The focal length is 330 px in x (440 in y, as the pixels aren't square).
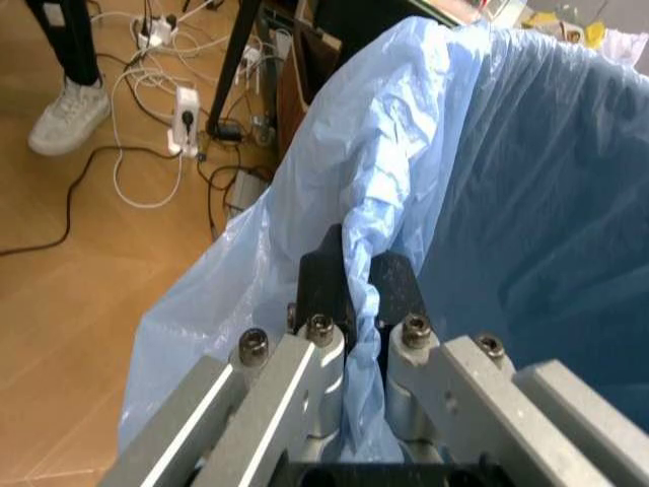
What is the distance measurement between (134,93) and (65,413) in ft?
2.86

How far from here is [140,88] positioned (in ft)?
3.97

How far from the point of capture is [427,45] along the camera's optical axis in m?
0.11

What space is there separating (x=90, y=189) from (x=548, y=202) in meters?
1.08

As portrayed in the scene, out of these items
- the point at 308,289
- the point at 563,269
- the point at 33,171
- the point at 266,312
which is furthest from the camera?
the point at 33,171

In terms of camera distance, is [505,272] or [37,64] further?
[37,64]

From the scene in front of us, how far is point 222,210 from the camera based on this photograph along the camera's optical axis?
1.09 m

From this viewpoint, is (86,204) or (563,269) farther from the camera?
(86,204)

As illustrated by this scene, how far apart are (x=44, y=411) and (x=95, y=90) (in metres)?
0.72

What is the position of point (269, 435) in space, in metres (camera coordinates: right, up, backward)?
(-0.010, -0.028, -0.063)

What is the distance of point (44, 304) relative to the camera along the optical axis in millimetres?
726

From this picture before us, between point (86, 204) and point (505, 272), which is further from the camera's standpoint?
point (86, 204)

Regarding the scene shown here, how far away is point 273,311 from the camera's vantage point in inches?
5.71

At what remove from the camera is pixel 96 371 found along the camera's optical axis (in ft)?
2.32

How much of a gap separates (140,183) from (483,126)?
41.71 inches

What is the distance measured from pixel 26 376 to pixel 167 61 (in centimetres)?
105.9

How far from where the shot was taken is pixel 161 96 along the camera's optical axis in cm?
124.2

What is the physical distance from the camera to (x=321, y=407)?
90mm

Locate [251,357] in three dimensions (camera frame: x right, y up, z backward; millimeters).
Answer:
(-19, -23, -89)

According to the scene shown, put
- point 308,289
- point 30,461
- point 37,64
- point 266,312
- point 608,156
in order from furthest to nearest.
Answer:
point 37,64 → point 30,461 → point 608,156 → point 266,312 → point 308,289

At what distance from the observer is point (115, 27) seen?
4.377ft

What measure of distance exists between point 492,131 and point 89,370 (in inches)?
32.82

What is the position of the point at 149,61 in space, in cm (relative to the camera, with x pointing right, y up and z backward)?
(-69.8, 55.3, -131.6)
